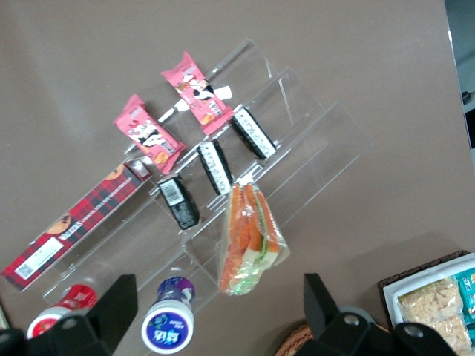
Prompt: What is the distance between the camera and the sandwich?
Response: The depth is 29.5 centimetres.

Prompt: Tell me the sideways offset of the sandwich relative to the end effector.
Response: About 1.9 centimetres to the right.

